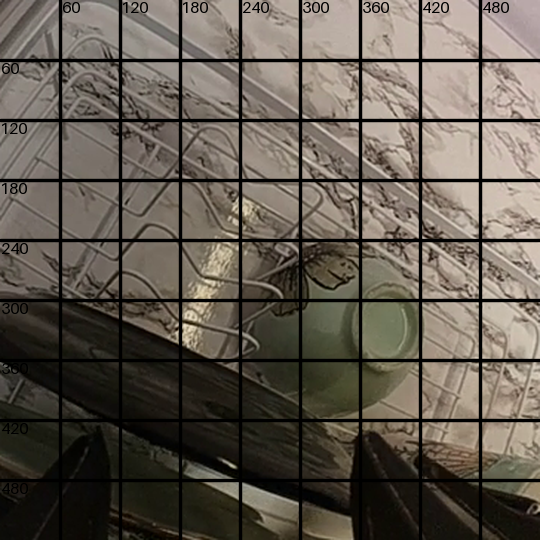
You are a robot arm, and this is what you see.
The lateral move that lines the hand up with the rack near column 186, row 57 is 32 millimeters to the left.
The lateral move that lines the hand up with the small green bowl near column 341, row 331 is 64 millimeters to the right.
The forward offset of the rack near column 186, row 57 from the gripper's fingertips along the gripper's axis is 323 millimeters.
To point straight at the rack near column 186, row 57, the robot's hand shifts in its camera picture up.
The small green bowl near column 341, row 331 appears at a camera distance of 270 millimeters.
